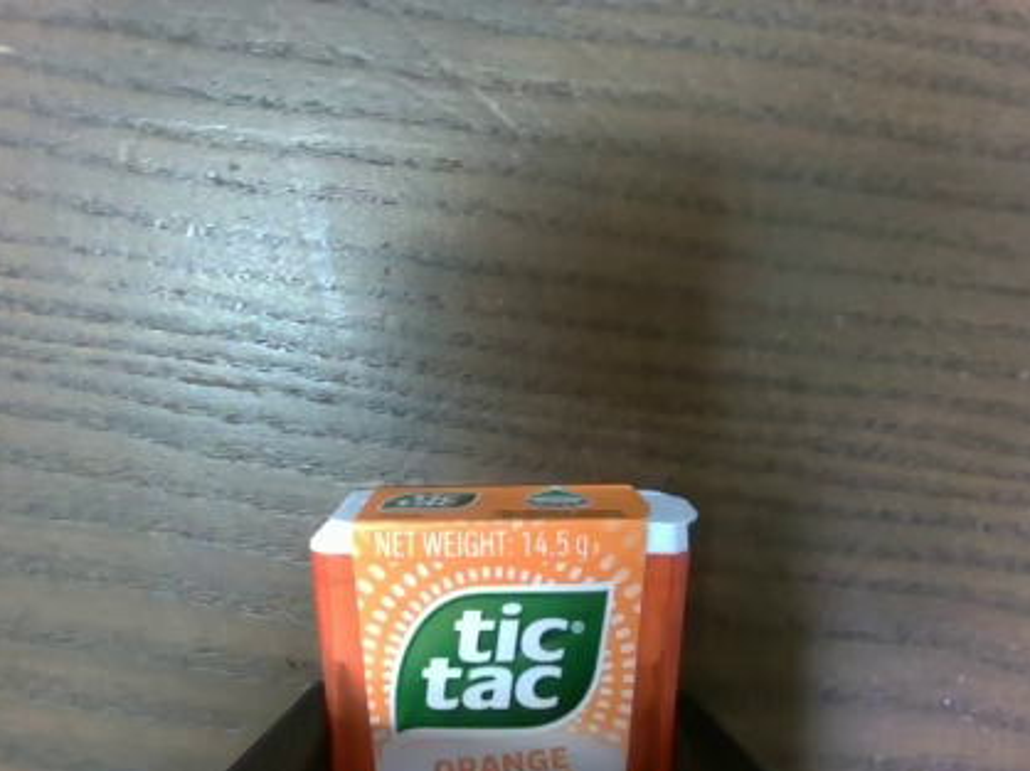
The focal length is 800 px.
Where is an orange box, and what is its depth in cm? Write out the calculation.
Location: (498, 589)
Endpoints: (328, 686), (676, 686)
Size in the image = 676 - 328 = 348 px
Actual size ≈ 3.3 cm
Distance = focal length · actual size / size in the image = 800 · 3.3 / 348 = 7.6 cm
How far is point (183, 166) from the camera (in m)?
0.086
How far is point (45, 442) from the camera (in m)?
0.091
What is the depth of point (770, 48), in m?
0.086
